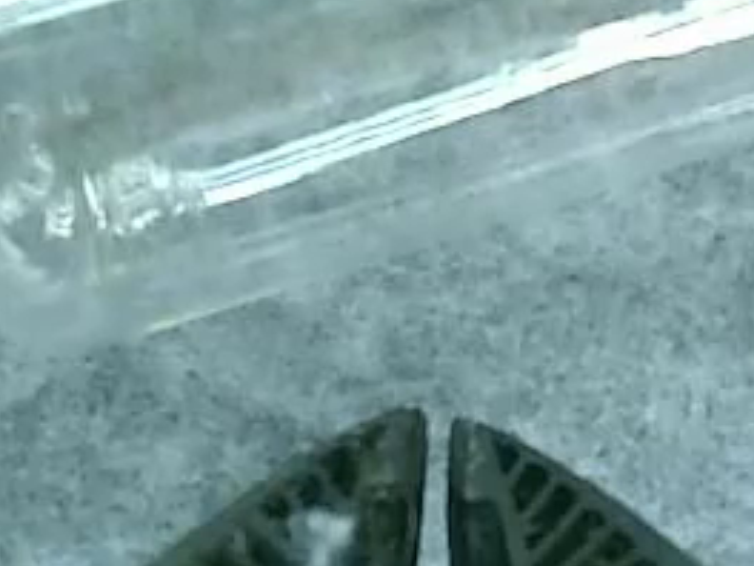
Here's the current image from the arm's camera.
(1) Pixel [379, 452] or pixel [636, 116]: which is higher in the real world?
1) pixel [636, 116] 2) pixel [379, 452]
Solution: 2
